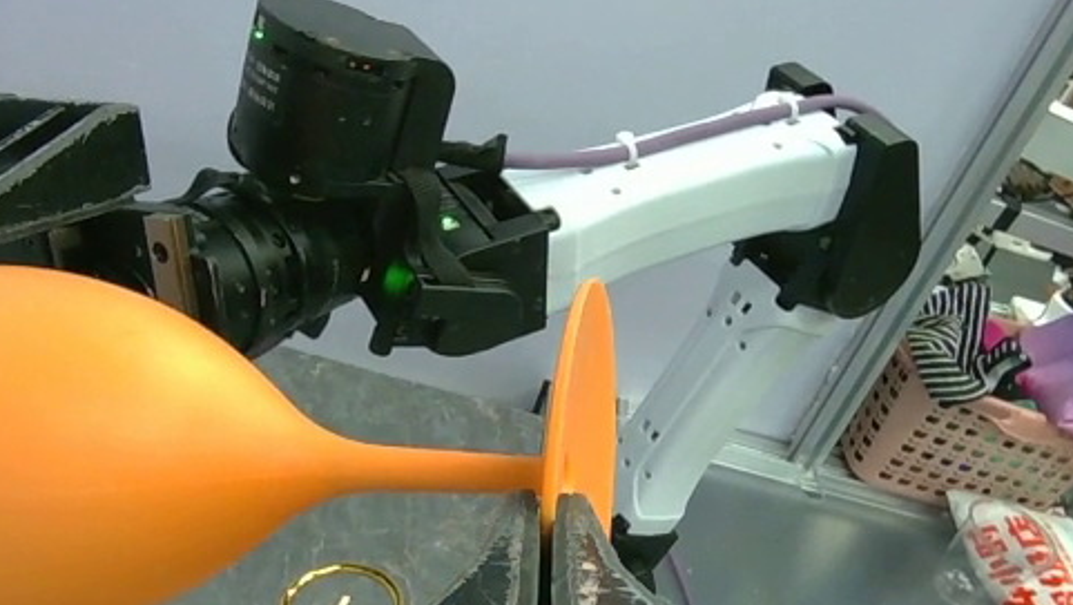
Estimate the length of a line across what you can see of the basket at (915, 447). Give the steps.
Actual size ≈ 24.2 cm
Edge pixels: (866, 404), (1059, 501)
Apparent size = √((1059 − 866)² + (501 − 404)²) = 216 px
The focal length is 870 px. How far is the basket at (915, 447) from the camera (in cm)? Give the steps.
Distance = focal length × actual size / apparent size = 870 × 24.2 / 216 = 97.5 cm
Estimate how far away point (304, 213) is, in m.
0.32
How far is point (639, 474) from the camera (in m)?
0.59
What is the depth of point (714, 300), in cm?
54.6
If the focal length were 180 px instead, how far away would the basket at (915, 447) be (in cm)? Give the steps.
Distance = focal length × actual size / apparent size = 180 × 24.2 / 216 = 20.2 cm
